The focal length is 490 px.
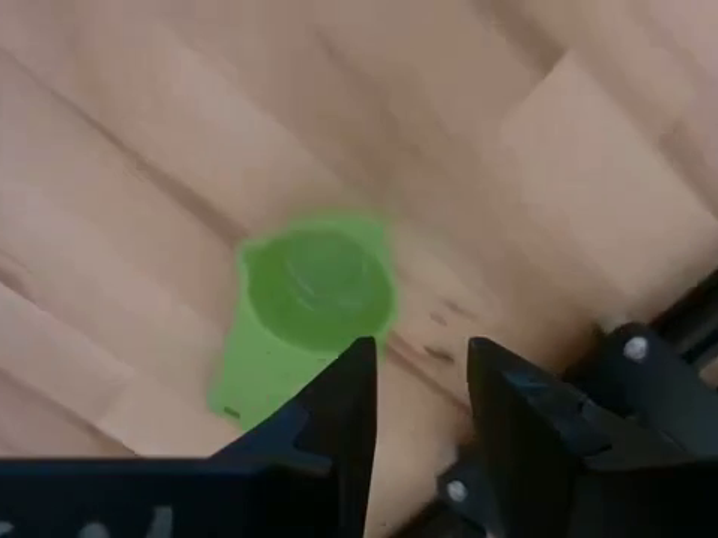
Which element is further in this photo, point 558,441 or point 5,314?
point 5,314

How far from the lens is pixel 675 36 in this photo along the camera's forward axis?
0.174 meters

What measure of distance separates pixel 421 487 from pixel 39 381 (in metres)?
0.203

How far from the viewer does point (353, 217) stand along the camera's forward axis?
20.7cm

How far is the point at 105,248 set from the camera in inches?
8.61

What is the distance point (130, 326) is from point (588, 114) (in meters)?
0.221

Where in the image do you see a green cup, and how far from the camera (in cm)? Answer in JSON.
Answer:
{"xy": [314, 293], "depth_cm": 19.6}

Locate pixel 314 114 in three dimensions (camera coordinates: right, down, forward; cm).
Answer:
(-1.7, -6.1, 19.2)

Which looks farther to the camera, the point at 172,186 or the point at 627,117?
the point at 172,186

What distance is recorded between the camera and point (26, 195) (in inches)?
8.35

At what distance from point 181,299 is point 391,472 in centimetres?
14.0

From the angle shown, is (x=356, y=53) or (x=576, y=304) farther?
(x=576, y=304)

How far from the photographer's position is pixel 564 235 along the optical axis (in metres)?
0.205

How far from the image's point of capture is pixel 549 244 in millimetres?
206

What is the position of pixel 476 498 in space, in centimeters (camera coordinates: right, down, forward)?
(5.5, 10.7, 22.2)

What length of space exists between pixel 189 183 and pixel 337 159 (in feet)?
0.206

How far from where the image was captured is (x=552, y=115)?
0.613ft

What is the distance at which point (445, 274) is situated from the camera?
214mm
